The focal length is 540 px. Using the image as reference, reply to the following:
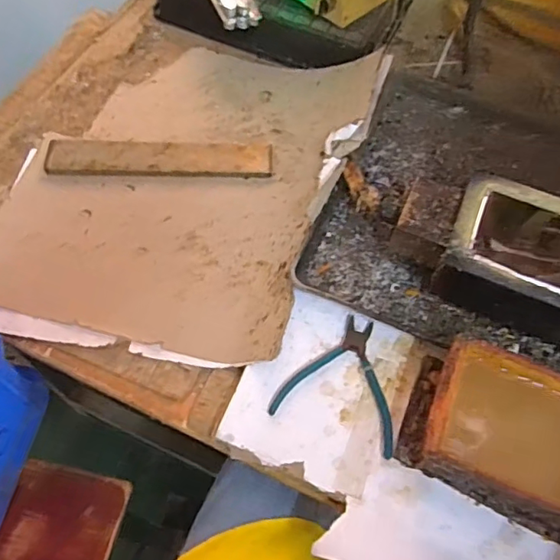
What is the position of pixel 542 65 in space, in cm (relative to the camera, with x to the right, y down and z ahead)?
(41.5, -33.9, 84.5)

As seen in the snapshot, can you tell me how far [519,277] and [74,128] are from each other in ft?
2.05

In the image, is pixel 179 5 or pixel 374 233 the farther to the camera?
pixel 179 5

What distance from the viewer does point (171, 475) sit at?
1254 millimetres

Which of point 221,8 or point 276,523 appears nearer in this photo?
point 276,523

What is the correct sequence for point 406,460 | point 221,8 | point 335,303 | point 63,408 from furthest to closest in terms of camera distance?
point 63,408 → point 221,8 → point 335,303 → point 406,460

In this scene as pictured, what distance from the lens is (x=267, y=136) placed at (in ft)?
2.53

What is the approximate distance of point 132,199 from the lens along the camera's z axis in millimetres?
710

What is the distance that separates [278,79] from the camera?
2.701ft

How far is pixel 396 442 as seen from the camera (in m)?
0.54

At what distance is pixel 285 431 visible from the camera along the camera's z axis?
1.787ft

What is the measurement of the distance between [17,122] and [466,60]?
0.69m

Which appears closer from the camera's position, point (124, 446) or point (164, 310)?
point (164, 310)

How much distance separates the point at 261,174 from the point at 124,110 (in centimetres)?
23.9

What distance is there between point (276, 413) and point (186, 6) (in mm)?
682

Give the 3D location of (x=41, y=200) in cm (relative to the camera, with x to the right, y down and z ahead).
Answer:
(-31.3, -10.5, 70.2)

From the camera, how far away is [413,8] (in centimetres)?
91.4

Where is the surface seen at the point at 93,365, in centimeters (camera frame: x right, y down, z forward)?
(-21.0, 9.6, 60.4)

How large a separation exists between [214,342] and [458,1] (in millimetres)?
732

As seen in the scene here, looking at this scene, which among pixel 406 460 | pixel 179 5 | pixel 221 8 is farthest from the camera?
pixel 179 5

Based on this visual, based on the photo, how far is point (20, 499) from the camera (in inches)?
24.10

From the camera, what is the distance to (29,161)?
2.397 feet

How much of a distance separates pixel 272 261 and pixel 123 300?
18.6cm
